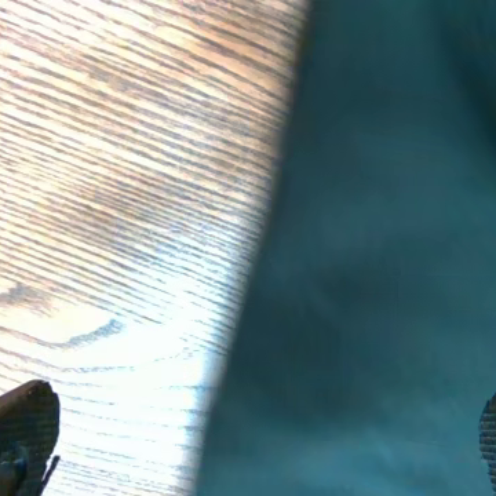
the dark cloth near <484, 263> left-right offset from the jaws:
Right 73 mm
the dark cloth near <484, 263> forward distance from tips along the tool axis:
65 mm
